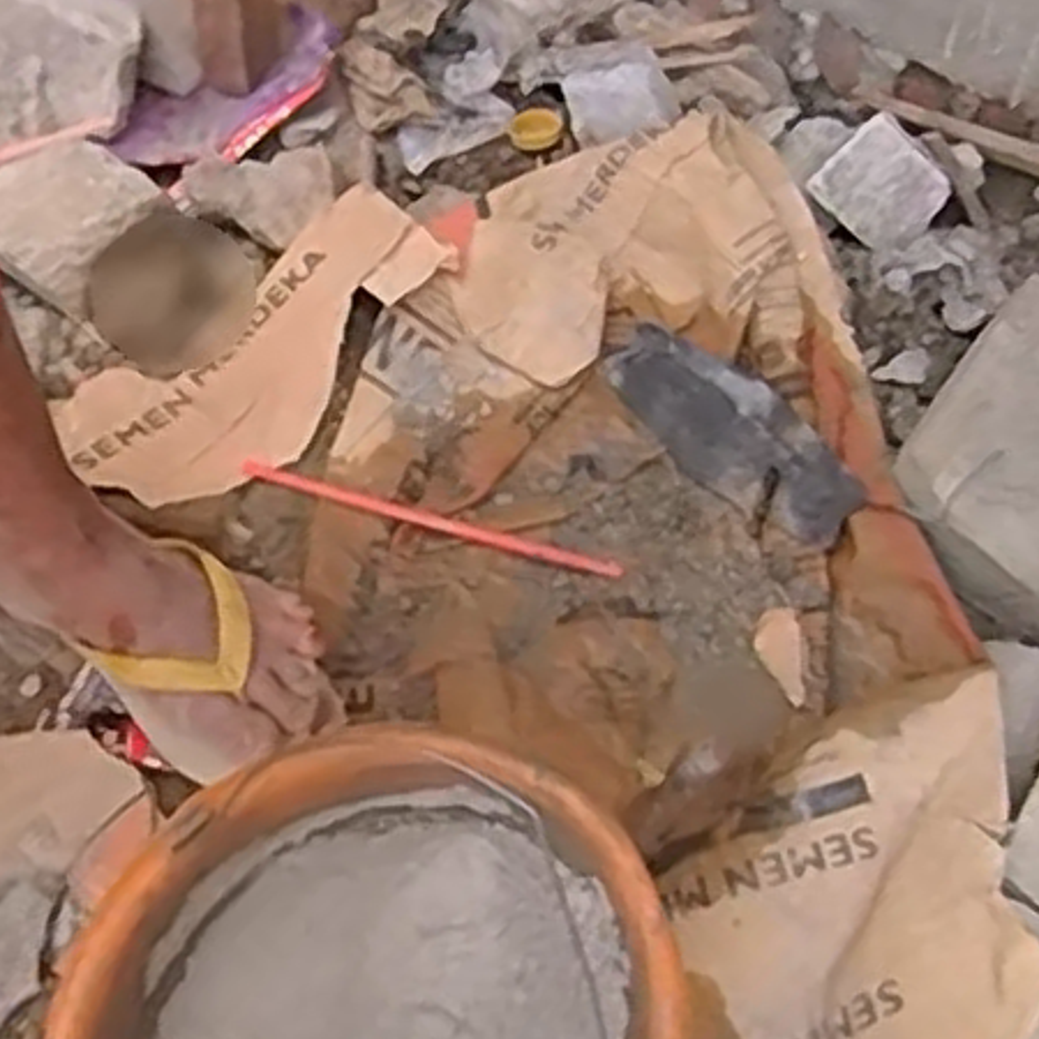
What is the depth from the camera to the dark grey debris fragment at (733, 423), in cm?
89.2
